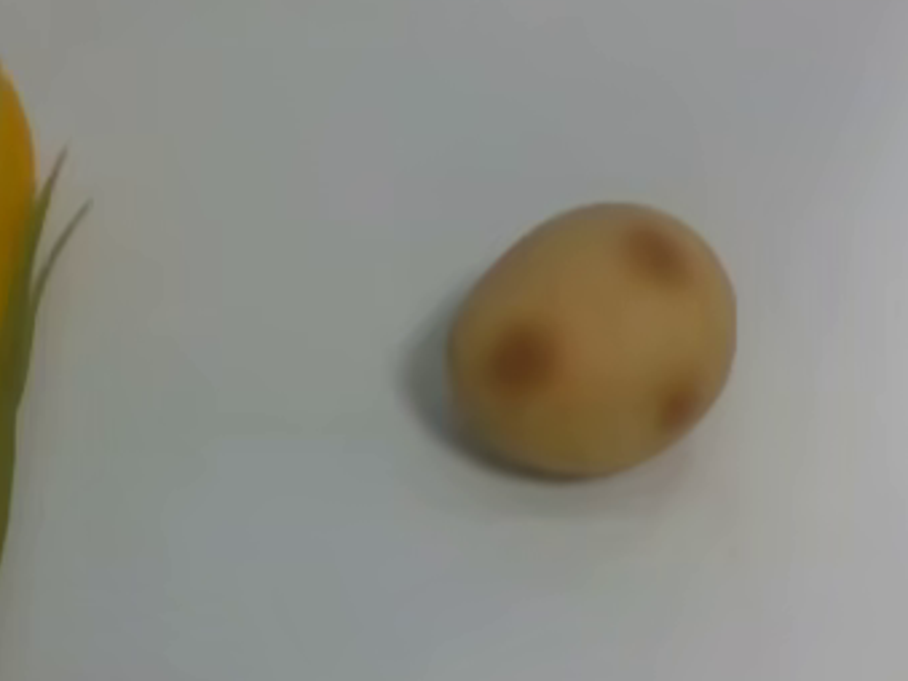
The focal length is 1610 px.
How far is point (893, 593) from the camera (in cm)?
40.3
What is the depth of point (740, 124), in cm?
49.4
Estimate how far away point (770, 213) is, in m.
0.474
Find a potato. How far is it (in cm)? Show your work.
Location: (593, 341)
Edges: (487, 453), (701, 238)
Apparent span = sqrt((701 - 487)^2 + (453 - 238)^2) = 303 px
Actual span ≈ 7.6 cm
Depth = focal length * actual span / apparent span = 1610 * 7.6 / 303 = 40.4 cm
